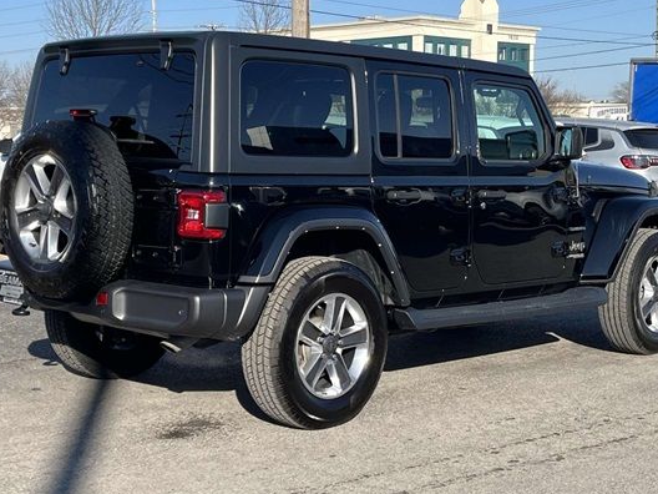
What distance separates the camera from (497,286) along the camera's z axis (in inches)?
257

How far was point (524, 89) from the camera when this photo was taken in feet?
23.0

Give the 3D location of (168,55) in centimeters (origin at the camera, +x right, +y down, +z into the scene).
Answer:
(-82, -98, 536)

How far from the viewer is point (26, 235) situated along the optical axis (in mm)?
5424

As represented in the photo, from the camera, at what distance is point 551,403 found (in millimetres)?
6052

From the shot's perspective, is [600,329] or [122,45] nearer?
[122,45]

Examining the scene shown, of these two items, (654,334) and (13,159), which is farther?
(654,334)

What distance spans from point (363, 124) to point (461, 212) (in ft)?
2.86

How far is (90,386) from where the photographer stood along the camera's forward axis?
629 cm

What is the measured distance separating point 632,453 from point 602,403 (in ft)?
3.18

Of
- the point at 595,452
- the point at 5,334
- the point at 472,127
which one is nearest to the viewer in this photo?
the point at 595,452

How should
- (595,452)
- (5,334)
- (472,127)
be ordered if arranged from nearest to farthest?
1. (595,452)
2. (472,127)
3. (5,334)

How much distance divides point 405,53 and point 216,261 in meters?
1.94

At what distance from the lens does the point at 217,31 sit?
17.1ft

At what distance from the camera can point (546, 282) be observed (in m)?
6.91

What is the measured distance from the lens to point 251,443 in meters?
5.17

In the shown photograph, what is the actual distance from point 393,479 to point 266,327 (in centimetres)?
99

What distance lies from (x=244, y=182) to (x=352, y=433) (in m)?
1.39

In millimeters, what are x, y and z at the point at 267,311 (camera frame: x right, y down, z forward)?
(-302, 314, 5162)

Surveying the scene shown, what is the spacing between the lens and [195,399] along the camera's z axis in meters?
6.02

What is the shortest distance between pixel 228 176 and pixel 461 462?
1.74 metres

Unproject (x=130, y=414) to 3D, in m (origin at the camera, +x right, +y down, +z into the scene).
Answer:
(-1.07, 0.90, 5.67)

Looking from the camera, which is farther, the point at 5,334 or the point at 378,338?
the point at 5,334
